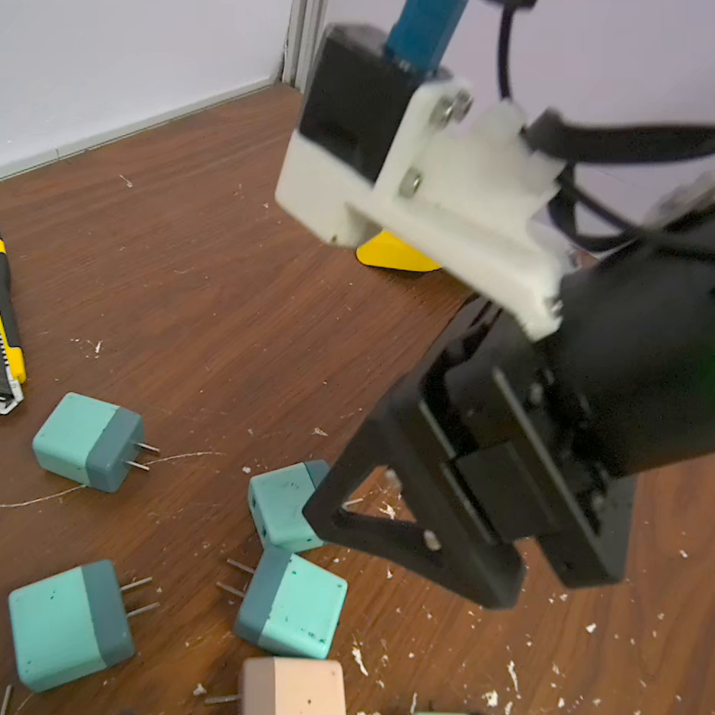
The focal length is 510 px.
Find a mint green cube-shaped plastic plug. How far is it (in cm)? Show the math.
Position in the image: (296, 595)
Opposite edges: (247, 590), (337, 623)
Apparent span = √((337 − 247)² + (623 − 590)²) = 96 px
Physical span ≈ 4.5 cm
Distance = focal length × physical span ÷ apparent span = 510 × 4.5 ÷ 96 = 23.9 cm
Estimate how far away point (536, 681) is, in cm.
27.1
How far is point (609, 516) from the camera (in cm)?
13.2
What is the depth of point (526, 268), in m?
0.13
